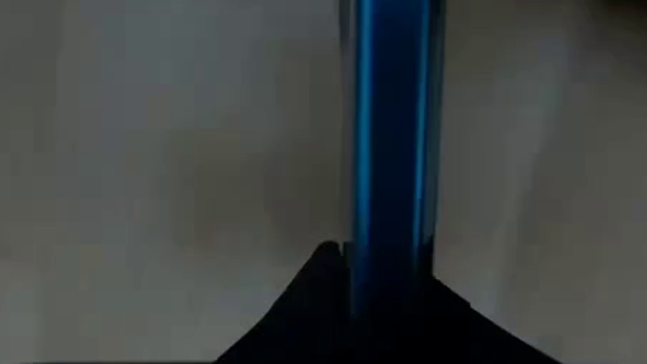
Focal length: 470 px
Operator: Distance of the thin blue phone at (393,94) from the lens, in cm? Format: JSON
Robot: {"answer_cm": 5.9}
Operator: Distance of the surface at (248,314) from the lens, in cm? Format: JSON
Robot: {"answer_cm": 13.3}
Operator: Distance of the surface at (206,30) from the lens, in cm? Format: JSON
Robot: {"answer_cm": 11.8}
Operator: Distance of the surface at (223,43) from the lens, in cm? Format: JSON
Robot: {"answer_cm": 11.8}
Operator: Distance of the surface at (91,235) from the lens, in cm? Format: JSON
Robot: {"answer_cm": 12.9}
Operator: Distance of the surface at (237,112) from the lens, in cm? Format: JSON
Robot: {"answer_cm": 12.2}
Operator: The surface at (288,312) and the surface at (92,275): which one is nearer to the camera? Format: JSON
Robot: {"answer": "surface at (288,312)"}
